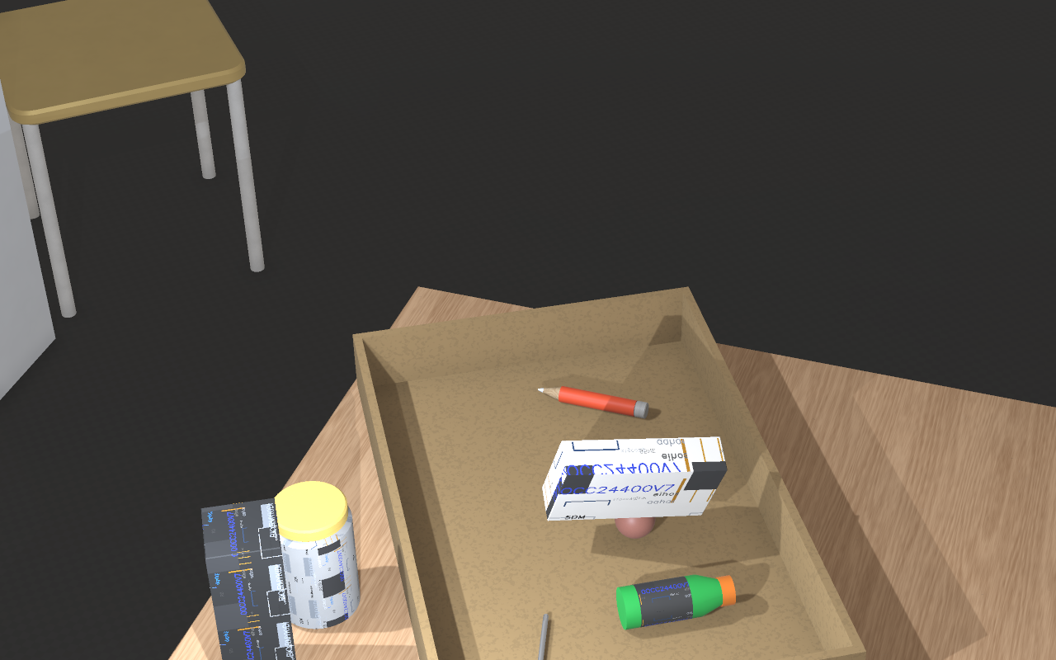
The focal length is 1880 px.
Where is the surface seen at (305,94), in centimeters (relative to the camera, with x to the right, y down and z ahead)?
(-51.2, -54.3, 432.3)

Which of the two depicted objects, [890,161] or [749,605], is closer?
[749,605]

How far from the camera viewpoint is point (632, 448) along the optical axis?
187.8cm

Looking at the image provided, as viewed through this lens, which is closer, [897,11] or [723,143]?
[723,143]

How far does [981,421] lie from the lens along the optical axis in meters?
2.125

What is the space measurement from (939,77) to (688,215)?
83.4 cm

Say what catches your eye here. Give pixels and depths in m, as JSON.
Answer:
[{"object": "bottle", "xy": [672, 600], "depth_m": 1.853}]

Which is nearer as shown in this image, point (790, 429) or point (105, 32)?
point (790, 429)

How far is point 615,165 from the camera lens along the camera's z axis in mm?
4051

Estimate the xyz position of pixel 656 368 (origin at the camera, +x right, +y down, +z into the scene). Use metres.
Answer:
(0.151, 0.045, 2.209)

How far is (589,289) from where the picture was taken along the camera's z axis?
145.14 inches

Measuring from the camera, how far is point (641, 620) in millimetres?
1852

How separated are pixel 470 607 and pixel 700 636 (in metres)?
0.233

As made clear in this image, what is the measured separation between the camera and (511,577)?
76.20 inches

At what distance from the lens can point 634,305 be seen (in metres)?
2.204

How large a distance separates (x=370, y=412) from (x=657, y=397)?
34.5 centimetres

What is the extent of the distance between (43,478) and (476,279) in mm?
941

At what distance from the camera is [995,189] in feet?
12.946
